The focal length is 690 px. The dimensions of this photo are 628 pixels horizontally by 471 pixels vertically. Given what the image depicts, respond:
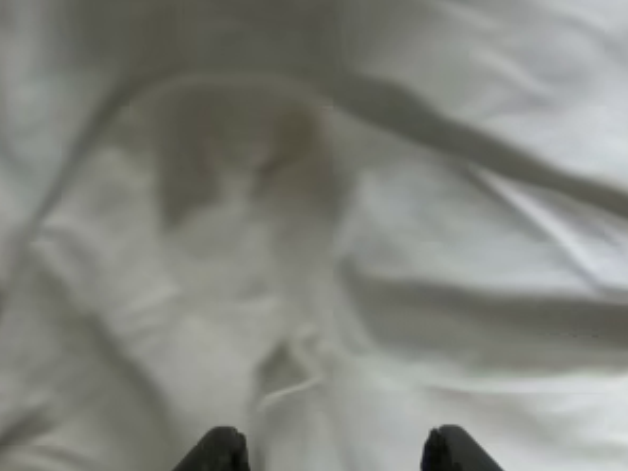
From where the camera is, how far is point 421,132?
6.49 inches

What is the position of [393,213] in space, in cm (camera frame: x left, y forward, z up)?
(-1.9, 16.7, 0.5)

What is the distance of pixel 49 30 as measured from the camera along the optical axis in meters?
0.142

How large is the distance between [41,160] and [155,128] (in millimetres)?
25

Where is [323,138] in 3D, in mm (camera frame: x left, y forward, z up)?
(-2, 160, 22)

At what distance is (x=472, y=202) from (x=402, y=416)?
0.059 meters

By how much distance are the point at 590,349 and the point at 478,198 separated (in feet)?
0.193

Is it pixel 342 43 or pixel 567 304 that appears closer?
pixel 342 43

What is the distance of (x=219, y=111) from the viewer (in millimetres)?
154

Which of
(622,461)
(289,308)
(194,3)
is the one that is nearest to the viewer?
(194,3)

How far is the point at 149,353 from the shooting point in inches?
6.41

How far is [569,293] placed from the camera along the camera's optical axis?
0.186 m

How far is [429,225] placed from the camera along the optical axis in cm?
17.0

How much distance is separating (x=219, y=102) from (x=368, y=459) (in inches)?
3.92

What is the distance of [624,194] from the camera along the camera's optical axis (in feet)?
0.596

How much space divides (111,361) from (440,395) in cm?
8.4

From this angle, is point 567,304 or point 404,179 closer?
point 404,179

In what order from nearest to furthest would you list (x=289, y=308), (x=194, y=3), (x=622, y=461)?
(x=194, y=3), (x=289, y=308), (x=622, y=461)

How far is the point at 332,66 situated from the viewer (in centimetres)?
15.6

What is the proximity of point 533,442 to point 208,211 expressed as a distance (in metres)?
0.115

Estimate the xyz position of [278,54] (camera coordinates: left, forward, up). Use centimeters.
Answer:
(0.8, 15.3, 4.0)

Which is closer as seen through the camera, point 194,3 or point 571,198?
point 194,3

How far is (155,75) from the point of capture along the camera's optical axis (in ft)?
0.489
